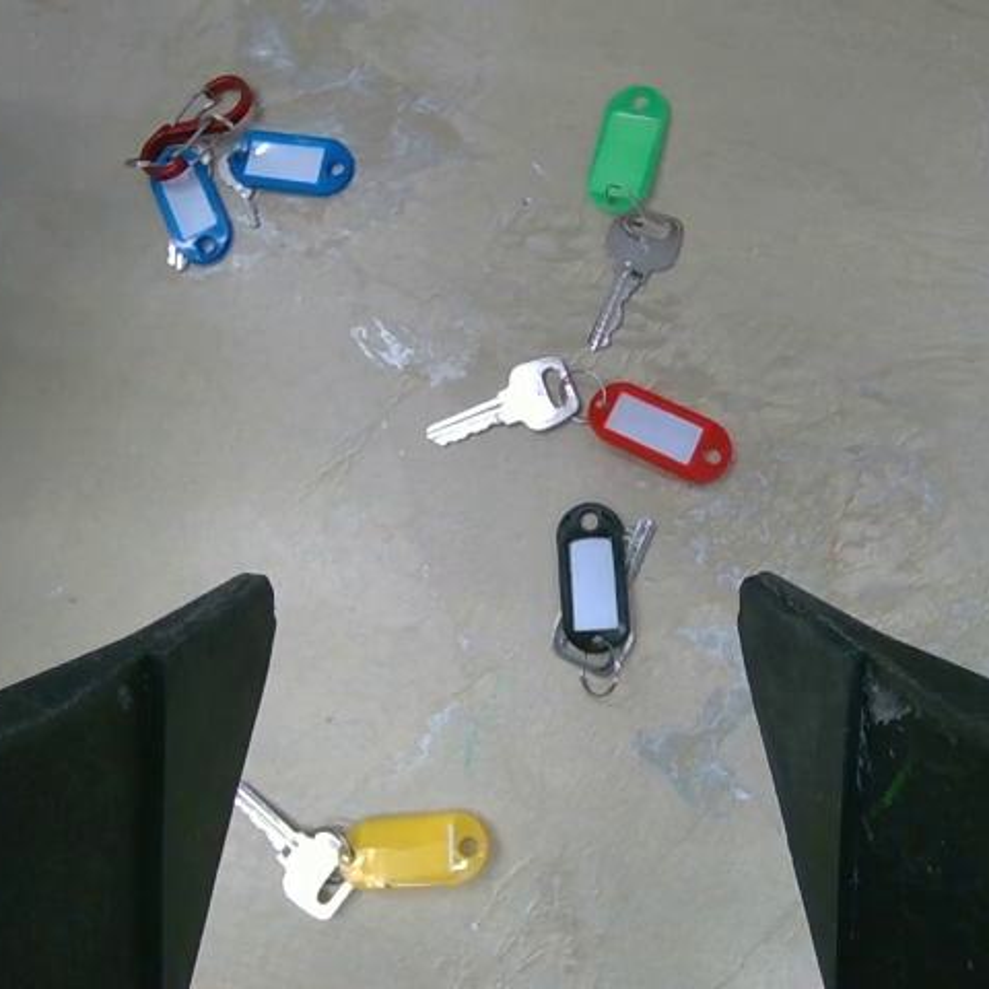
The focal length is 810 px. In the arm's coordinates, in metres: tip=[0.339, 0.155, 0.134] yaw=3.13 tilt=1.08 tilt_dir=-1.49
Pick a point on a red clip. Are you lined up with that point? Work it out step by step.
Red clip: pixel (182, 132)
Where the gripper would land, going straight down: (569, 617)
Gap right in the image ≈ -0.144 m
Gap up in the image ≈ 0.184 m
Image right, in the arm's axes = (cos(yaw), sin(yaw)) = (cos(3.13), sin(3.13)) = (-1.000, 0.012)
Image up, in the arm's axes = (-sin(yaw), cos(yaw)) = (-0.012, -1.000)
Move = gap right · image right + gap up · image up = -0.144 · (-1.000, 0.012) + 0.184 · (-0.012, -1.000) = (0.142, -0.186) m
New position = tip + move = (0.339, 0.155) + (0.142, -0.186) = (0.481, -0.031) m
Length of the move = √(0.142² + (-0.186)²) = 0.234 m
Lined up (within 0.02 m)? 0.234 ≥ 0.02, so no
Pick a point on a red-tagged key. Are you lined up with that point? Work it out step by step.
Red-tagged key: pixel (635, 421)
Where the gripper would land, going straight down: (569, 617)
Gap right in the image ≈ 0.023 m
Gap up in the image ≈ 0.063 m
Image right, in the arm's axes = (cos(yaw), sin(yaw)) = (cos(3.13), sin(3.13)) = (-1.000, 0.012)
Image up, in the arm's axes = (-sin(yaw), cos(yaw)) = (-0.012, -1.000)
Move = gap right · image right + gap up · image up = 0.023 · (-1.000, 0.012) + 0.063 · (-0.012, -1.000) = (-0.024, -0.063) m
New position = tip + move = (0.339, 0.155) + (-0.024, -0.063) = (0.315, 0.092) m
Length of the move = √((-0.024)² + (-0.063)²) = 0.067 m
Lined up (within 0.02 m)? 0.067 ≥ 0.02, so no
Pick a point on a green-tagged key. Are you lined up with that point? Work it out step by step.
Green-tagged key: pixel (635, 118)
Where the gripper would land, going straight down: (569, 617)
Gap right in the image ≈ 0.027 m
Gap up in the image ≈ 0.172 m
Image right, in the arm's axes = (cos(yaw), sin(yaw)) = (cos(3.13), sin(3.13)) = (-1.000, 0.012)
Image up, in the arm's axes = (-sin(yaw), cos(yaw)) = (-0.012, -1.000)
Move = gap right · image right + gap up · image up = 0.027 · (-1.000, 0.012) + 0.172 · (-0.012, -1.000) = (-0.029, -0.172) m
New position = tip + move = (0.339, 0.155) + (-0.029, -0.172) = (0.310, -0.017) m
Length of the move = √((-0.029)² + (-0.172)²) = 0.174 m
Lined up (within 0.02 m)? 0.174 ≥ 0.02, so no
